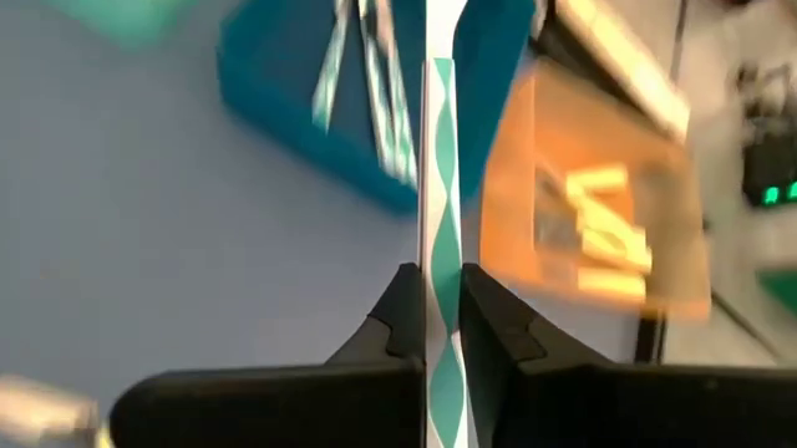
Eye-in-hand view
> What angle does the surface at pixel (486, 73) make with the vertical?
6°
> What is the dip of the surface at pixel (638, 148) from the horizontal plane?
77°
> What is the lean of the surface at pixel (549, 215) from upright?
84°
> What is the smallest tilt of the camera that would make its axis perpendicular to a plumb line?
58°
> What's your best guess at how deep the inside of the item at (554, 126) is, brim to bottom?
5.8 centimetres
